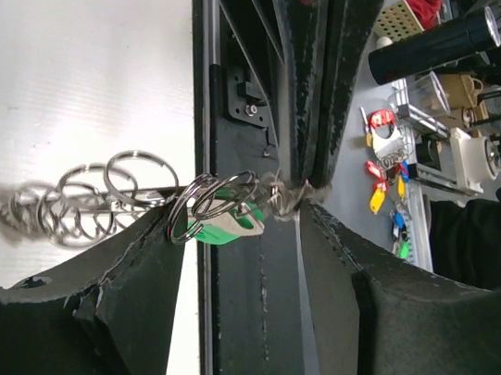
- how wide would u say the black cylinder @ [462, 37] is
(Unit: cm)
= 6.2
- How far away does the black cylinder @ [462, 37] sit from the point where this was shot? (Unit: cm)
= 65.3
